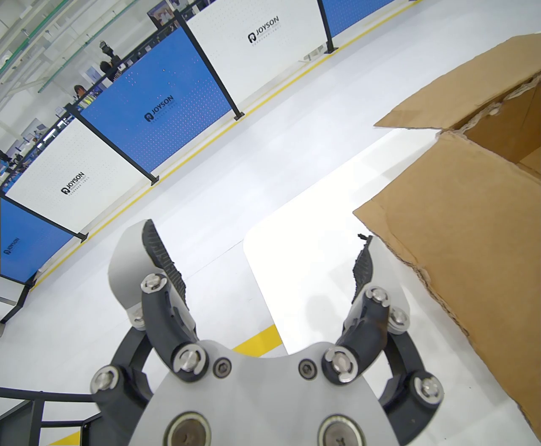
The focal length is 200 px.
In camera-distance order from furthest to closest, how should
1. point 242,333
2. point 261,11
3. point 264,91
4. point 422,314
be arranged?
point 264,91
point 261,11
point 242,333
point 422,314

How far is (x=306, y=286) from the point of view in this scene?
0.332m

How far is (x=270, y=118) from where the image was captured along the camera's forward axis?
7.104 feet

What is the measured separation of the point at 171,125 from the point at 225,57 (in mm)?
962

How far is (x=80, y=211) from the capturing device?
262.6 cm

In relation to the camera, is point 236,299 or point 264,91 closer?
point 236,299

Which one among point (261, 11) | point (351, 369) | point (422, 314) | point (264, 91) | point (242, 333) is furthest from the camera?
point (264, 91)

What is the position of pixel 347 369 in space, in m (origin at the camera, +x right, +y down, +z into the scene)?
(0.031, 0.051, 0.070)

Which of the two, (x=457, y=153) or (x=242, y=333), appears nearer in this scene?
(x=457, y=153)

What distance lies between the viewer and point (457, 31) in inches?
61.62

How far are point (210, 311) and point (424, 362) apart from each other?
123.9 centimetres

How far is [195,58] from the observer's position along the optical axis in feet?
6.726

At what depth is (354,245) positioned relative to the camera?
1.095 ft

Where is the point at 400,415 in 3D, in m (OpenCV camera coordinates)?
(0.053, 0.072, 0.070)

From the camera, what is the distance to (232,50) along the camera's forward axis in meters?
2.120

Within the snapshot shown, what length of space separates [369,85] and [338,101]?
28.5 cm

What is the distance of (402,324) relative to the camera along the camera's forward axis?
0.093 meters

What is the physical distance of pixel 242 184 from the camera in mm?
1767

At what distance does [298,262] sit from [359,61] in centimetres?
259.7

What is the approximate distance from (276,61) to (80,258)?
348.4cm

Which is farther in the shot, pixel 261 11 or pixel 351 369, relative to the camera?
pixel 261 11

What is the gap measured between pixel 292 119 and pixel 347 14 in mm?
1679

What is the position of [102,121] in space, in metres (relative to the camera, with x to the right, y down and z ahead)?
(-1.759, -1.165, 2.115)
